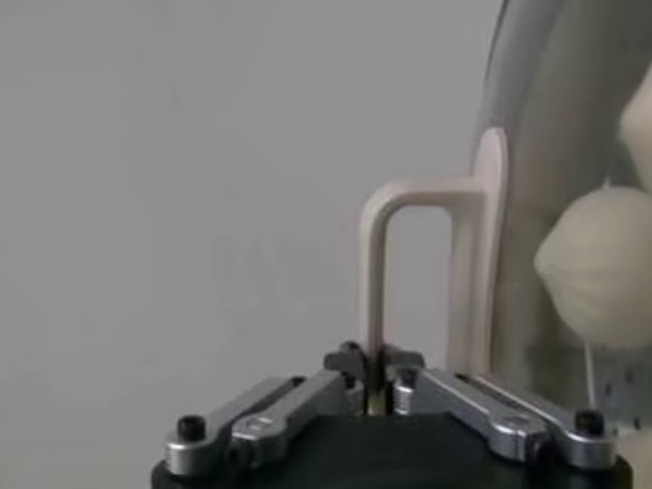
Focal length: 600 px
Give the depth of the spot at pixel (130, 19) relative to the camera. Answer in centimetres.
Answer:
51cm
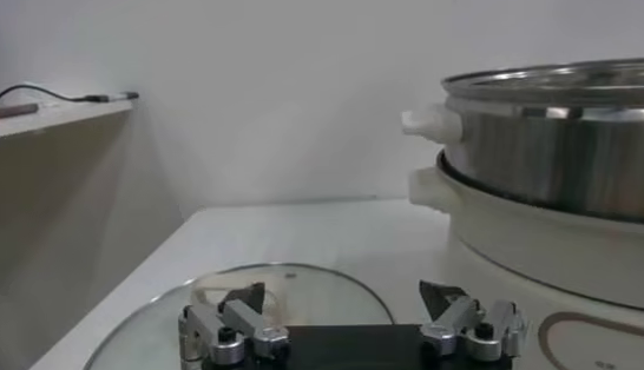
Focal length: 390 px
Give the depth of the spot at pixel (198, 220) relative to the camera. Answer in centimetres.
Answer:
67cm
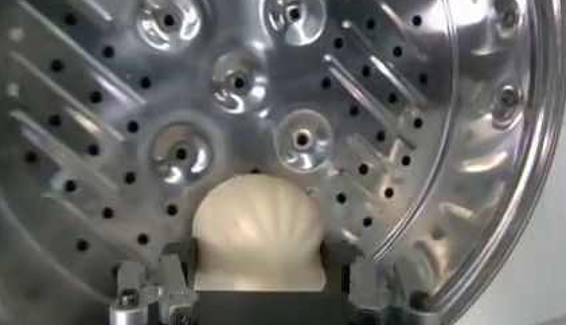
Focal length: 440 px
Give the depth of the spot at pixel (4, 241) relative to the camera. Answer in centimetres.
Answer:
19cm
